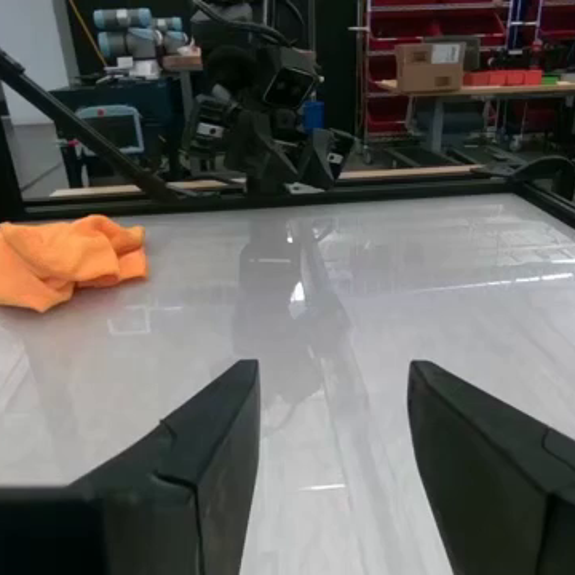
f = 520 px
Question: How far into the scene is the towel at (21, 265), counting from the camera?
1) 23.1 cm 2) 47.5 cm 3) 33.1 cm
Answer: 2

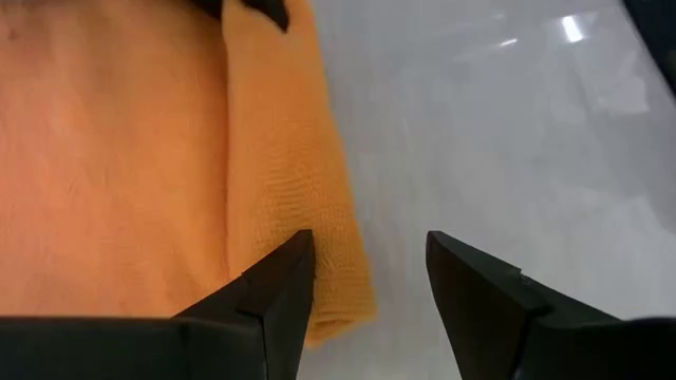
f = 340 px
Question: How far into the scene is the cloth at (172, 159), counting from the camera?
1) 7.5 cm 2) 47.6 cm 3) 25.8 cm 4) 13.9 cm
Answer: 4

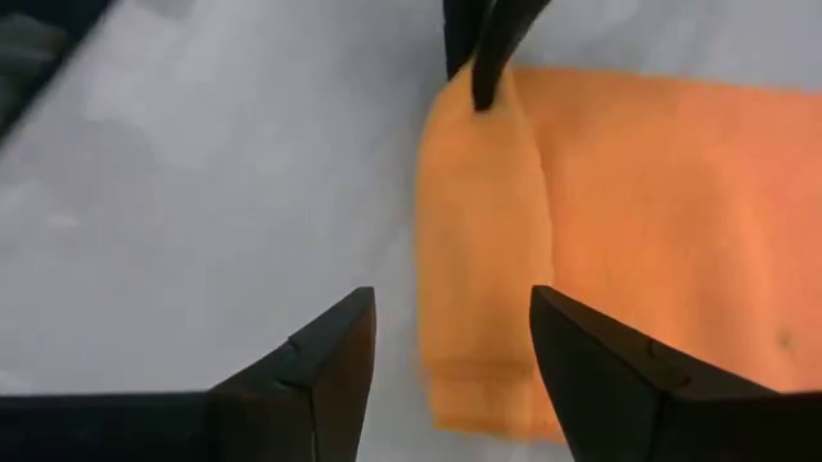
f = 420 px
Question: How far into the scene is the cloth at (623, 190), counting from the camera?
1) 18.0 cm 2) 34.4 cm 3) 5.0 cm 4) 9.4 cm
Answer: 1

